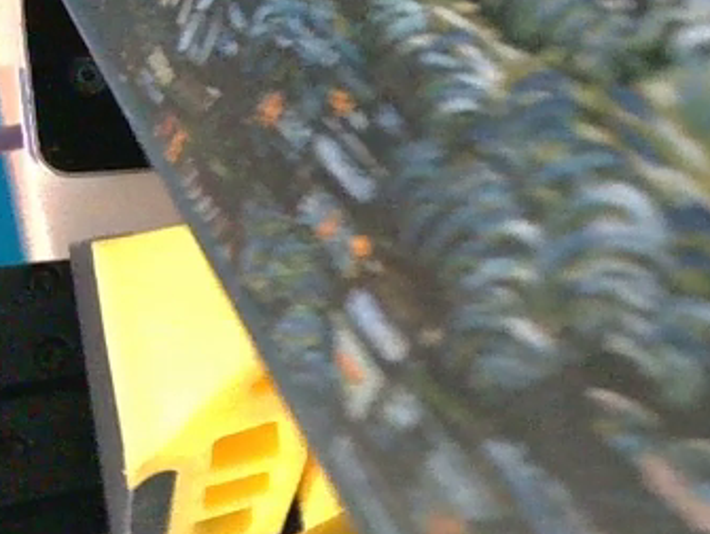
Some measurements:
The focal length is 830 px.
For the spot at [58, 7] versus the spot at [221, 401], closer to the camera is the spot at [221, 401].
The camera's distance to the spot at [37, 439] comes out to 164mm.
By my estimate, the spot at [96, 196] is 177mm from the camera.
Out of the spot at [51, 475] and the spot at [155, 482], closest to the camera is the spot at [155, 482].
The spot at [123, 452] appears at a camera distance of 116mm.
